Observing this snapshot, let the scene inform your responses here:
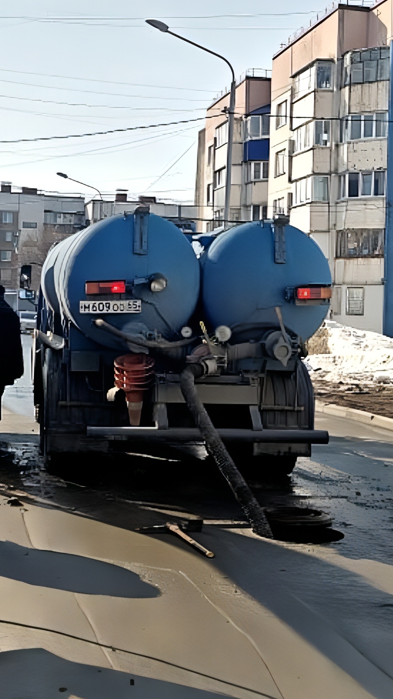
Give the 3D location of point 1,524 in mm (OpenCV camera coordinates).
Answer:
(-1553, 1389, 7499)

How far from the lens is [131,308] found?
832 cm

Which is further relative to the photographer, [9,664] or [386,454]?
[386,454]

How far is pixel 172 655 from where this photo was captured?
484 cm

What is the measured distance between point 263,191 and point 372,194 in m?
17.5

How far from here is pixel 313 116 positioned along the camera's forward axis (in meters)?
43.8

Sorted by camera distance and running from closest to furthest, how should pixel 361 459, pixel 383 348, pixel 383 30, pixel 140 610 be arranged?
pixel 140 610 → pixel 361 459 → pixel 383 348 → pixel 383 30

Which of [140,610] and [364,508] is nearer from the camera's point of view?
[140,610]

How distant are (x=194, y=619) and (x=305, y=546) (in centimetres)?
191

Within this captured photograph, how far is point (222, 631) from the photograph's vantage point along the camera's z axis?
204 inches

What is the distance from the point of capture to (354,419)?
15.6 m

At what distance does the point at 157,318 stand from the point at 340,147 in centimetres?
3697

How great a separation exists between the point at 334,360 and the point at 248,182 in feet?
109

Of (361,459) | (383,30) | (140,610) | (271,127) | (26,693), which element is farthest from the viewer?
(271,127)

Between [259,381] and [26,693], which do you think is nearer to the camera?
[26,693]

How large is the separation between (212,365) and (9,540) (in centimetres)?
243

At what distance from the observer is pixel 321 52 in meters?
43.9

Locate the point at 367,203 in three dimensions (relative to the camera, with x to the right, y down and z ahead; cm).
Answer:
(786, -673, 4245)

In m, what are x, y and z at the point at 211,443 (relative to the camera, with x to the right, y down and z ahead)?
(0.13, 0.79, 7.93)

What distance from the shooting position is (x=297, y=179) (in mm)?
46021

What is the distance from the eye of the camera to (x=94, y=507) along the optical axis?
8240mm

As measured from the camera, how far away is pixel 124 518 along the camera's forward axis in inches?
310

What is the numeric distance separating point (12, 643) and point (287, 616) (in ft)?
5.17
